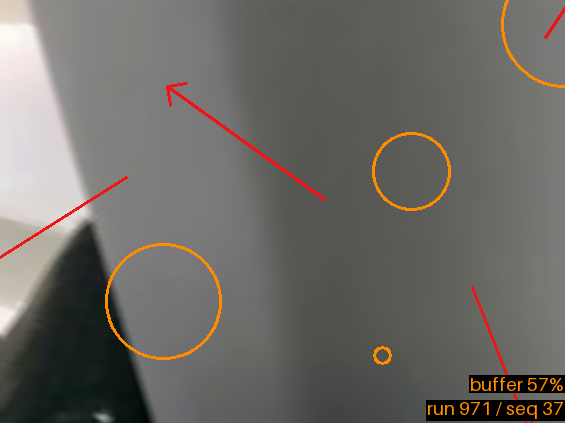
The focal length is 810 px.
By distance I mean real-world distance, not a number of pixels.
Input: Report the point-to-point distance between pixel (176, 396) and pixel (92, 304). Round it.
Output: 1 cm
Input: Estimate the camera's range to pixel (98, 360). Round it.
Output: 6 cm
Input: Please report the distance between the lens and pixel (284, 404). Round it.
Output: 6 cm
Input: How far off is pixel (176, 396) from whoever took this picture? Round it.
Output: 6 cm
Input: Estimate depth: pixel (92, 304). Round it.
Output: 6 cm
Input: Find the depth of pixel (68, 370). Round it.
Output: 6 cm
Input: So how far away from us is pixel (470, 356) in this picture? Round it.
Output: 5 cm
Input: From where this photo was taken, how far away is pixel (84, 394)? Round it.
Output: 6 cm
